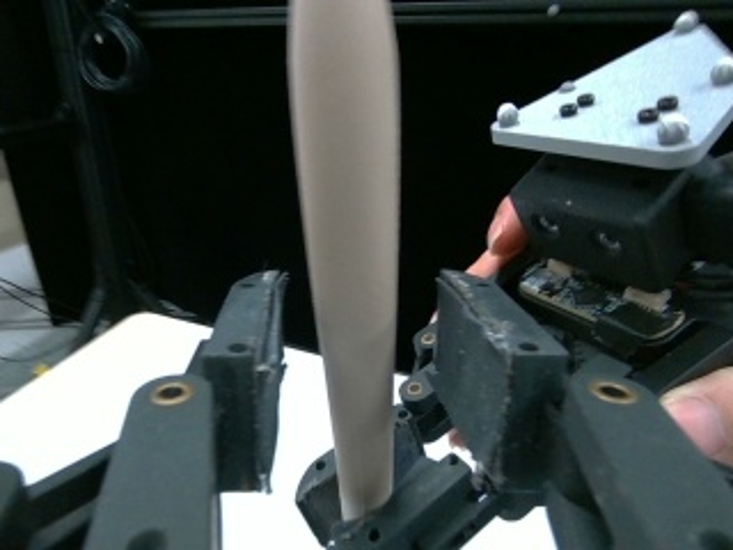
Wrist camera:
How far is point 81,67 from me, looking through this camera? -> 116.2 cm
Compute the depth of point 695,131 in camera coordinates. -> 11.4 cm
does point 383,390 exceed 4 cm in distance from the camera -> Yes
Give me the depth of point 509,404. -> 7.7 cm
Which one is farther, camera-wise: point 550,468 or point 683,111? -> Point 683,111
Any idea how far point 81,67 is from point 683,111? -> 138.3 cm
